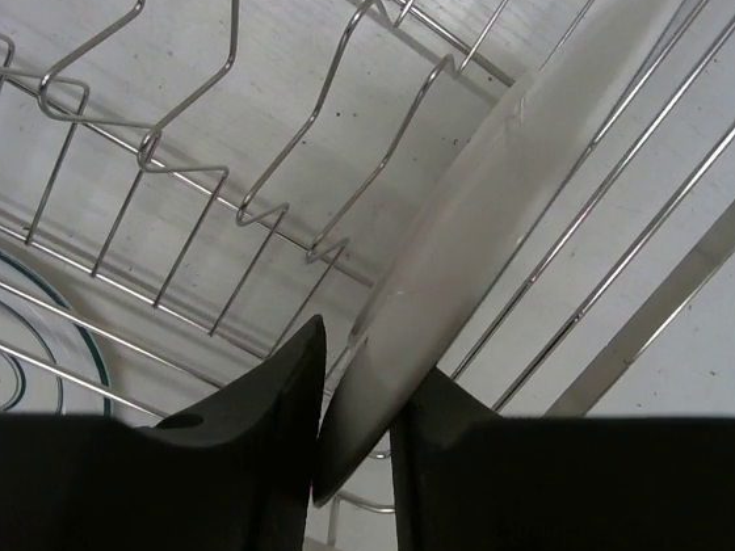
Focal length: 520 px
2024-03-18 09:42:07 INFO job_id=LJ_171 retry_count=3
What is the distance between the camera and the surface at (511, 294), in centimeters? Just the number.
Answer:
27.9
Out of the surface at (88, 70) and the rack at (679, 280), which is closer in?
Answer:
surface at (88, 70)
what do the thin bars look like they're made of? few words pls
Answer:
Shiny metal wire
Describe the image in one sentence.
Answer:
A dark two-fingered gripper holds the edge of a white plate-like dish in a wire rack, with part of a dish with dark green rings at the left.
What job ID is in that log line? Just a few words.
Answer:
LJ_171
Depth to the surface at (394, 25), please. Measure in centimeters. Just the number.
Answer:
22.4
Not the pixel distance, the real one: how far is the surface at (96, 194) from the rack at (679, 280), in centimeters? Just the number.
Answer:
30.8
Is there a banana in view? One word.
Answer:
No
